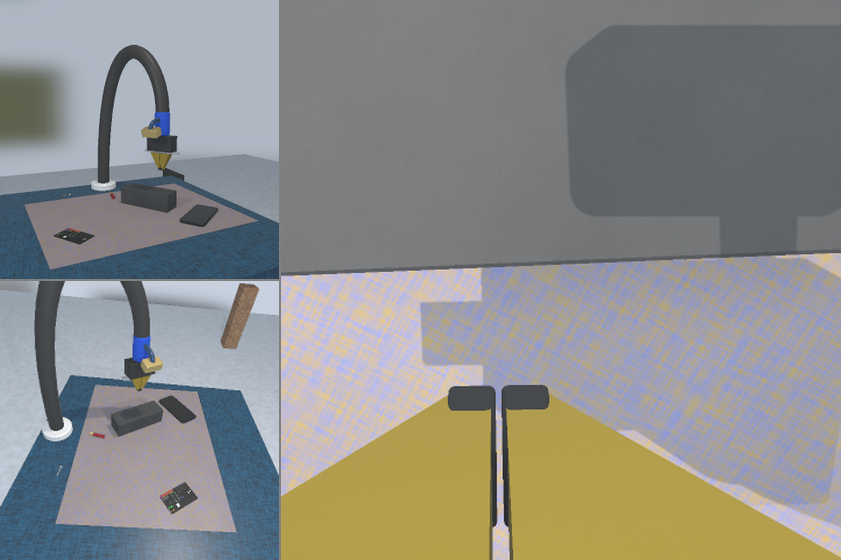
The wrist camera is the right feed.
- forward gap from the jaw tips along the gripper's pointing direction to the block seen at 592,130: 54 millimetres.
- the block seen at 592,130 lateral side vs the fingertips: Right.
